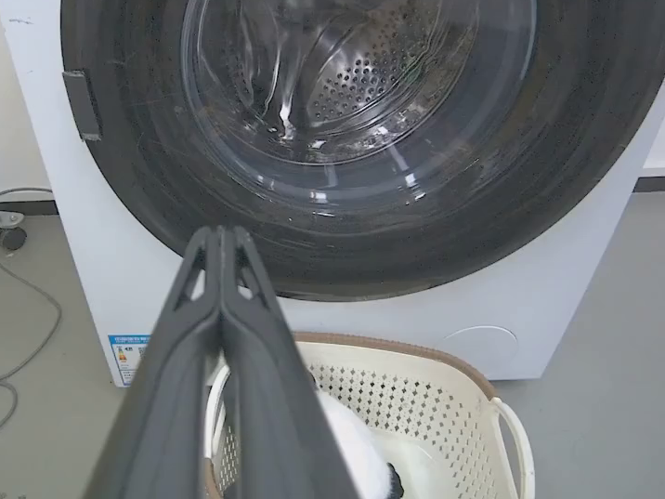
Depth comparison of the point at x=283, y=224 and the point at x=632, y=264: the farther is the point at x=632, y=264.
Of the point at x=640, y=50 and the point at x=338, y=178, the one with the larger depth is the point at x=338, y=178.
The camera is separated from the point at x=106, y=115 by 37 cm.
From where the picture was taken, the point at x=211, y=40 is about 40 cm away.
The distance from the point at x=632, y=264 to the point at x=517, y=62 is 71 cm.
Taking depth into account, the point at x=640, y=50 and the point at x=106, y=115 are 44 cm apart.
The point at x=517, y=62 is at a depth of 44 cm.
